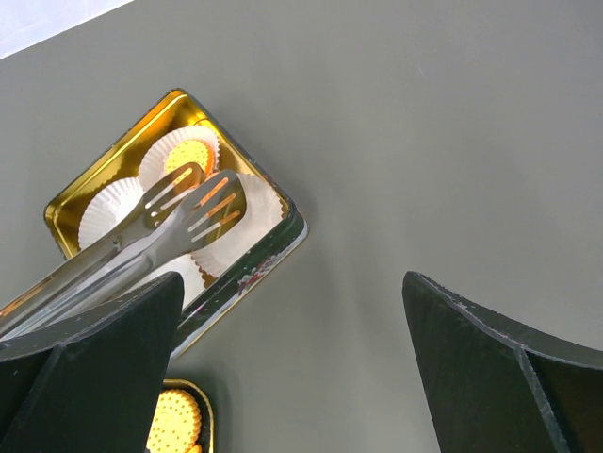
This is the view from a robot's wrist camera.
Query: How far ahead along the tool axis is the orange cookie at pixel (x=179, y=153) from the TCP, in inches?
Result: 7.8 inches
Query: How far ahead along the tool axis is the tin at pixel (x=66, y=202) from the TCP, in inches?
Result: 6.0 inches
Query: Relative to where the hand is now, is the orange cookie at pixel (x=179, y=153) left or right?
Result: left
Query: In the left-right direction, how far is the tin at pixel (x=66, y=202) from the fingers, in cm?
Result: 20.9 centimeters to the left
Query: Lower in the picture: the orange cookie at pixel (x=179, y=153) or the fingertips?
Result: the fingertips
